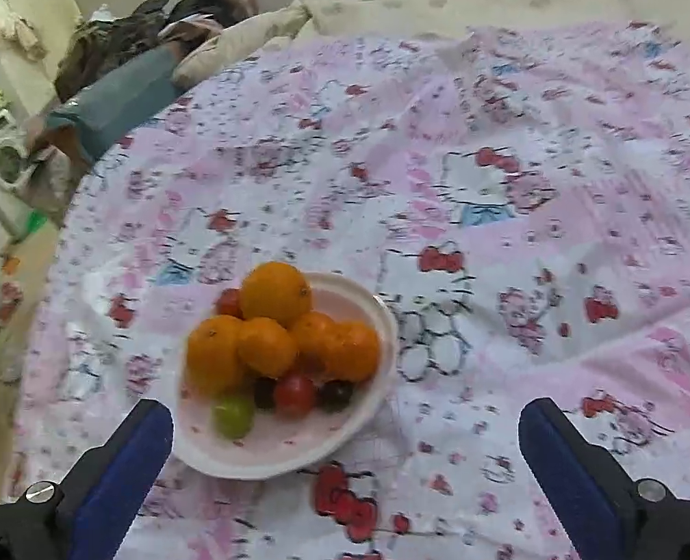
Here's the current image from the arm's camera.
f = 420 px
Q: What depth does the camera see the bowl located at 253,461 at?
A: 26.0cm
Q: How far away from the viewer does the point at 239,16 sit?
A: 118.4cm
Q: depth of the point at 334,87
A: 66.6cm
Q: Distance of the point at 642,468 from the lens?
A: 17.9cm
